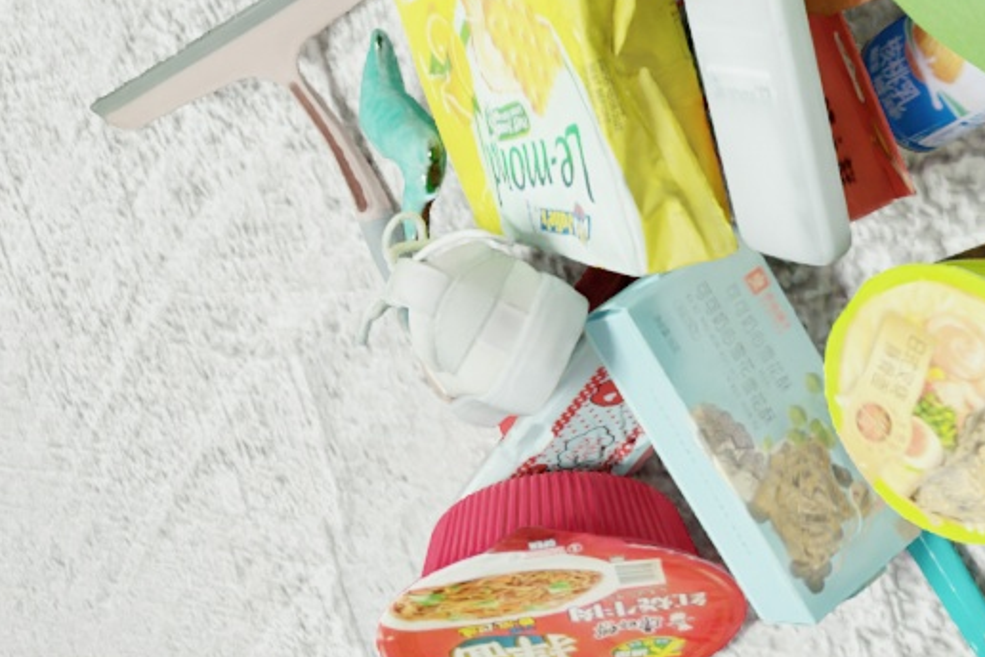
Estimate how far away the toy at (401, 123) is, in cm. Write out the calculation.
Edge pixels: (375, 29), (425, 237)
Actual span ≈ 11.0 cm
Apparent span = √((425 - 375)² + (237 - 29)²) = 214 px
Focal length ≈ 1750 px
Distance = focal length × actual span / apparent span = 1750 × 11.0 / 214 = 90.0 cm
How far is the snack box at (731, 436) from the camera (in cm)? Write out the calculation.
Edge pixels: (660, 275), (852, 598)
Actual span ≈ 17.2 cm
Apparent span = √((852 - 660)² + (598 - 275)²) = 376 px
Distance = focal length × actual span / apparent span = 1750 × 17.2 / 376 = 80.1 cm
